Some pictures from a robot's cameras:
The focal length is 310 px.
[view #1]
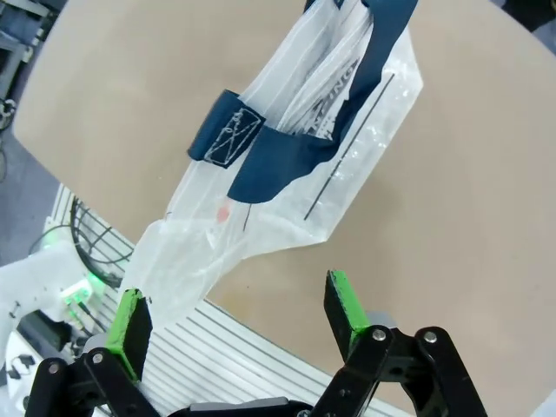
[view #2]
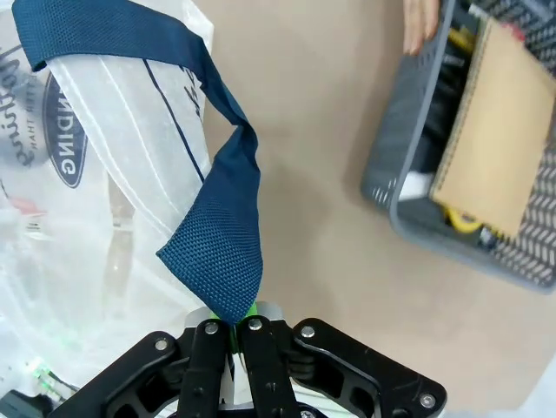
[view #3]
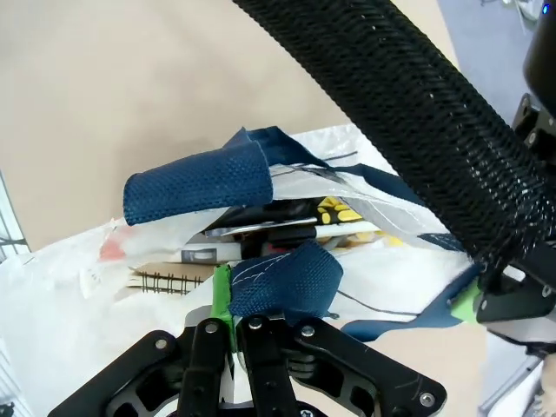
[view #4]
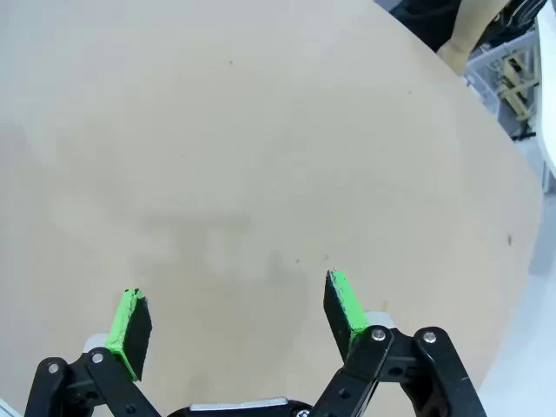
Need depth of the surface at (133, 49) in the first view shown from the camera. 456 millimeters
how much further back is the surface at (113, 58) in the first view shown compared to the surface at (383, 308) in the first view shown 72 millimeters
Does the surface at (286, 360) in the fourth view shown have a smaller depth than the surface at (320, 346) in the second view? No
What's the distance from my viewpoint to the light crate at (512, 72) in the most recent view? 1523 millimeters
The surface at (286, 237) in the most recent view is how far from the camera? 261 millimeters
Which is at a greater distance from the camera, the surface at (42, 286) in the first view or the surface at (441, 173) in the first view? The surface at (42, 286) in the first view
